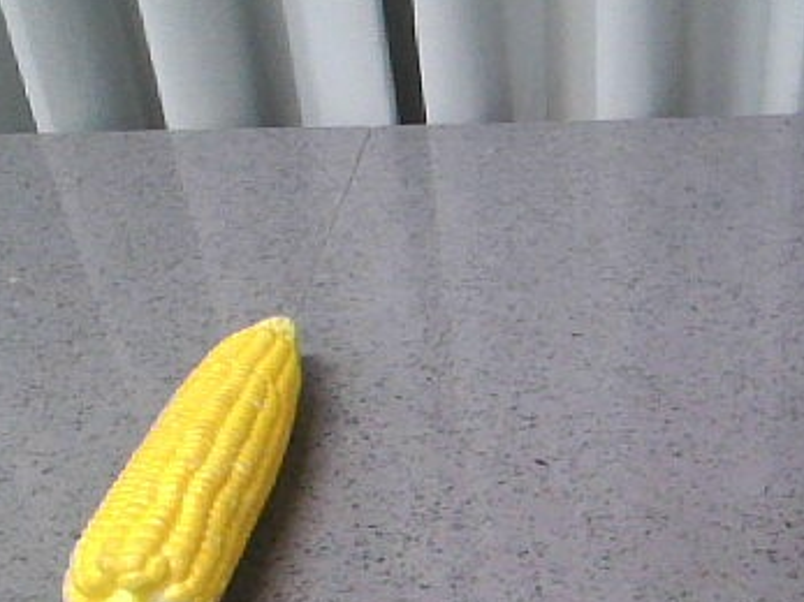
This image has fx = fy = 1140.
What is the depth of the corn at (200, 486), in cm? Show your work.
Physical span ≈ 4.6 cm
Endpoints: (132, 454), (258, 513)
Span in the image = √((258 - 132)² + (513 - 454)²) = 139 px
Depth = focal length · physical span / span in the image = 1140 · 4.6 / 139 = 37.7 cm
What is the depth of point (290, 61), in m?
0.76
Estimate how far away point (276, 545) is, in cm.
41.8
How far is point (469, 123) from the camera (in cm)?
74.9
